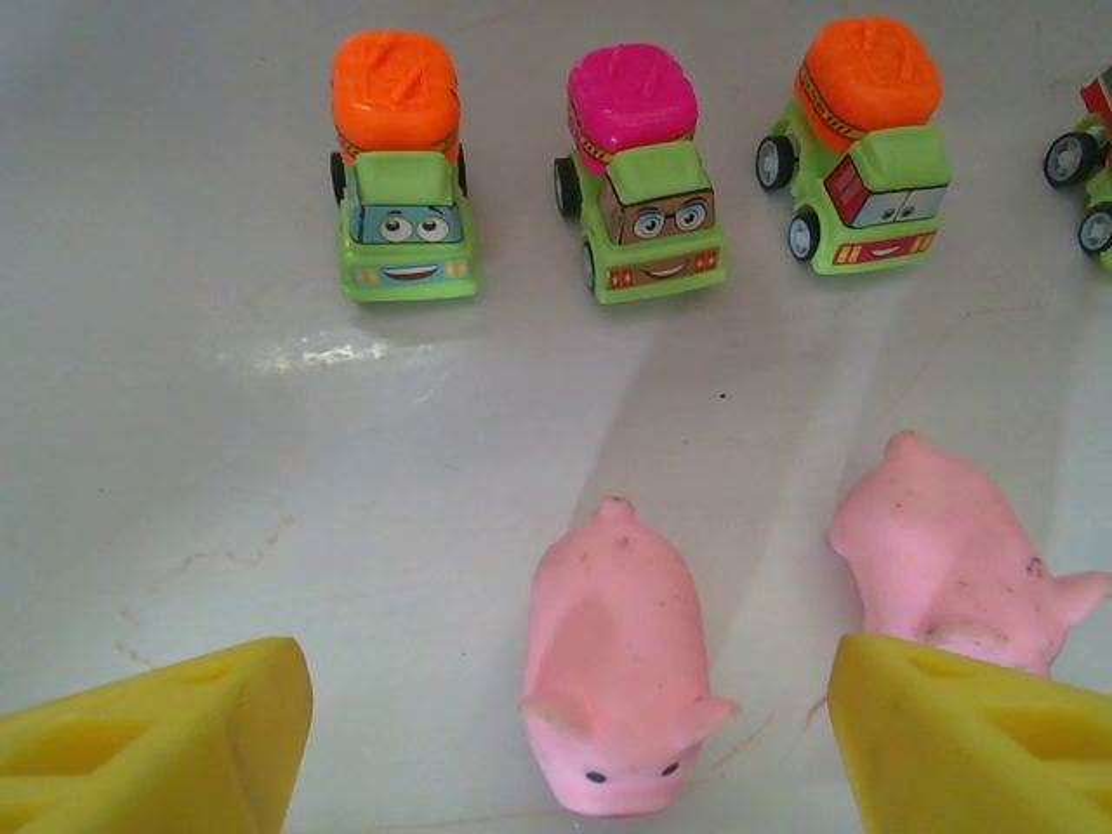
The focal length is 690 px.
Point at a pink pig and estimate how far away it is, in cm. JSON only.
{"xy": [617, 678], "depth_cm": 10.2}
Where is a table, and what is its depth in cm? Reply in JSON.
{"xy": [209, 452], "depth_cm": 13.8}
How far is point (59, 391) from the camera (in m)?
0.141
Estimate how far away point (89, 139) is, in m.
0.168
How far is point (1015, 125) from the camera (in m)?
0.189
